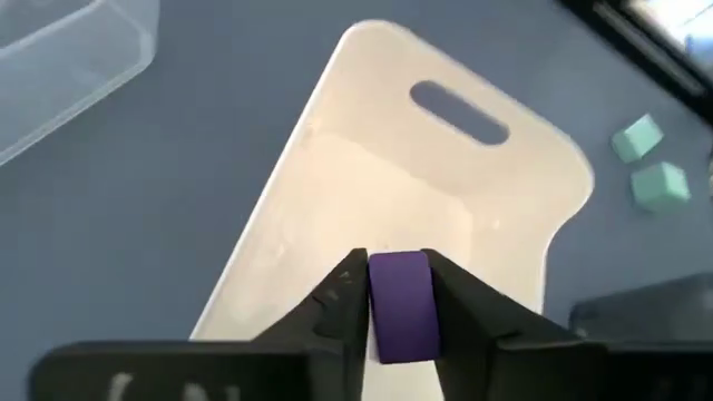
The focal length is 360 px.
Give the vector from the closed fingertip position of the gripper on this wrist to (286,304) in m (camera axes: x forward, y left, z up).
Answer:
(0.066, 0.045, -0.030)

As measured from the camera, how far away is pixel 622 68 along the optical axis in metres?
0.390

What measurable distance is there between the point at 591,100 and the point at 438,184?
22.9 centimetres

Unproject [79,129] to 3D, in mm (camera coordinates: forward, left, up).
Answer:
(164, 129, 34)

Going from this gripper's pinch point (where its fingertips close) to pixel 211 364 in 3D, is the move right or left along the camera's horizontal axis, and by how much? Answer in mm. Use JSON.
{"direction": "left", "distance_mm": 25}

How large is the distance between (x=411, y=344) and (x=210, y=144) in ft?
0.495

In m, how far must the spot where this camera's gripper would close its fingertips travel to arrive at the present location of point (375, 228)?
0.097

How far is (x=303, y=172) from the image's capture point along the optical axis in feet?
0.654

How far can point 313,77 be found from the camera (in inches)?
8.86

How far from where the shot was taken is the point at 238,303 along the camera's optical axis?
167mm

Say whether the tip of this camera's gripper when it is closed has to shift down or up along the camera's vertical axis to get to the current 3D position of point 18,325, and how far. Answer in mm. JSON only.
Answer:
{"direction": "down", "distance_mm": 27}

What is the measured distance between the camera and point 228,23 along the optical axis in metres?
0.212

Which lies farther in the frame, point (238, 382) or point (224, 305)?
point (224, 305)

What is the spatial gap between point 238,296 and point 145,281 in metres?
0.040

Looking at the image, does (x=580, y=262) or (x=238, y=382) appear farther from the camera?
(x=580, y=262)

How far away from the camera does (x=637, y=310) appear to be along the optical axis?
0.700ft

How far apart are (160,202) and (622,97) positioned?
433 millimetres

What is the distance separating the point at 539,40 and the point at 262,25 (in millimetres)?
265

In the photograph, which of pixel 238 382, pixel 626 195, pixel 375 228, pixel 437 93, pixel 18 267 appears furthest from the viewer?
pixel 626 195

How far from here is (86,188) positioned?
15.8cm

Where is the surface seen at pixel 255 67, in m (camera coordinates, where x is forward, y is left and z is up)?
(0.211, 0.061, 0.080)

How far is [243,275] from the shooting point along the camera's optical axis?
17.2 cm

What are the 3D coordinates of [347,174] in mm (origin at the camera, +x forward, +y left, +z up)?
(209, 7, 17)

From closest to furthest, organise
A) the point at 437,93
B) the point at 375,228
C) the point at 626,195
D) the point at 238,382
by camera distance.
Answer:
the point at 238,382, the point at 375,228, the point at 437,93, the point at 626,195

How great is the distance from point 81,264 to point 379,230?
0.461 feet

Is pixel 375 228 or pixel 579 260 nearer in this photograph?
pixel 375 228

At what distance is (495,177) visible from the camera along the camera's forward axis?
0.677 ft
